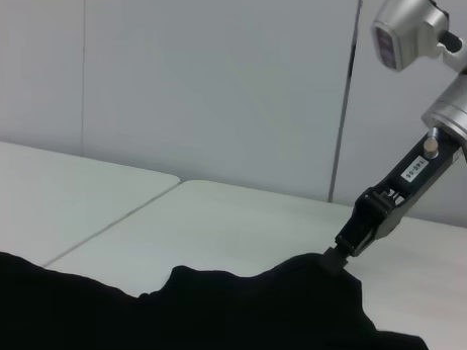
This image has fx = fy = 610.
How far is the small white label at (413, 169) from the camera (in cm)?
49.7
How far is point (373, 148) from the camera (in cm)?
80.1
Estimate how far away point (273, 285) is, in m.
0.53
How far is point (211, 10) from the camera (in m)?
0.83
